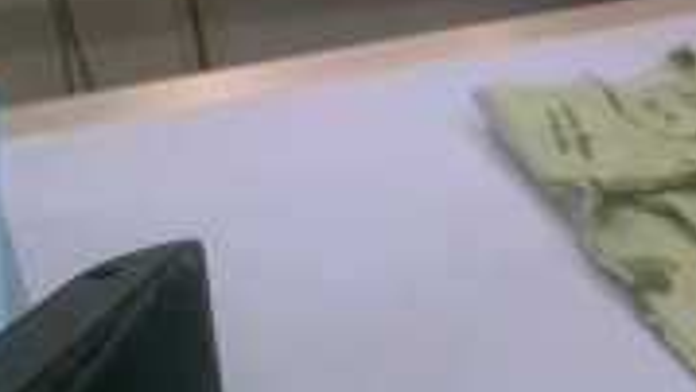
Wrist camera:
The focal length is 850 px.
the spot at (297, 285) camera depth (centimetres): 31.2
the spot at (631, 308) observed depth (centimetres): 27.9
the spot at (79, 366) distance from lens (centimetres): 7.5
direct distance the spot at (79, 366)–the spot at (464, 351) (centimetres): 20.8
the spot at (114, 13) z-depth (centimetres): 148.8
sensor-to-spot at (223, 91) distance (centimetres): 53.4
